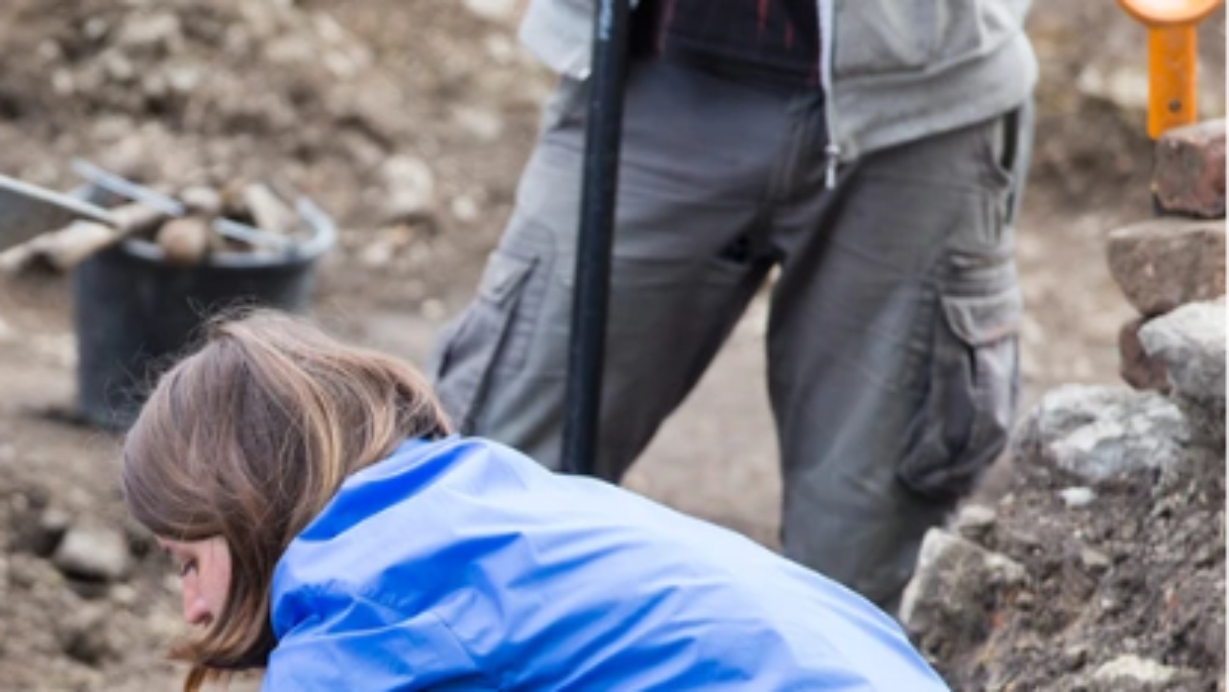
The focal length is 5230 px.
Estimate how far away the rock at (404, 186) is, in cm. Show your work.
Endpoints: (406, 153), (406, 221)
Real size ~ 24.2 cm
Apparent size = 221 - 153 = 68 px
Depth = focal length * real size / apparent size = 5230 * 24.2 / 68 = 1861.3 cm
